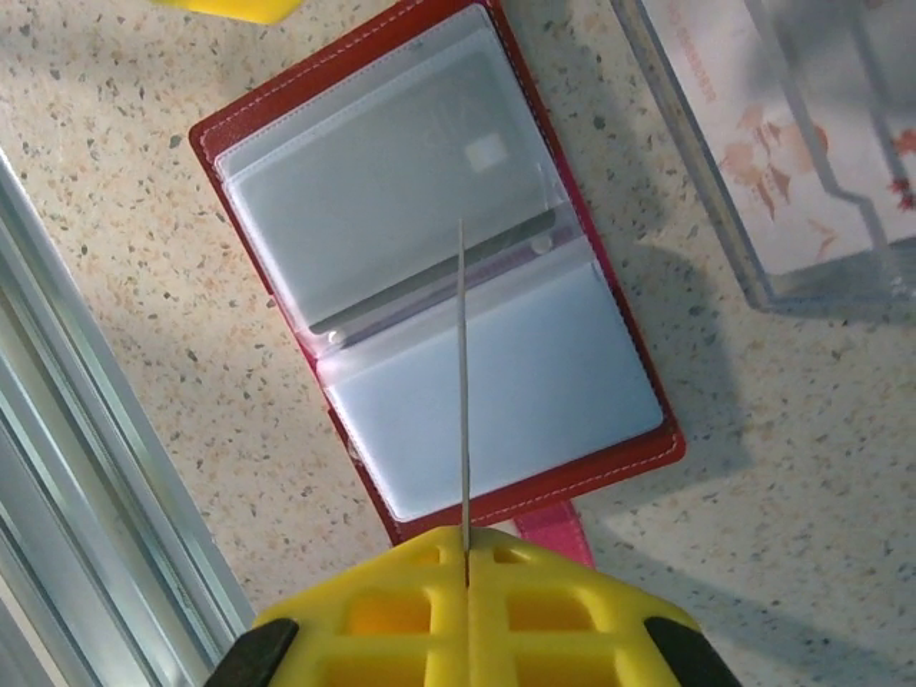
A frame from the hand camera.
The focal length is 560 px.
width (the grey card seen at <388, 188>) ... 5.5 centimetres
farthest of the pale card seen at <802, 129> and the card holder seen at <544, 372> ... the card holder
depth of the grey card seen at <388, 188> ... 16.7 centimetres
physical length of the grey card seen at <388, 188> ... 9.3 centimetres
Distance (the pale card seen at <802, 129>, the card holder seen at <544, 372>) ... 9.0 centimetres
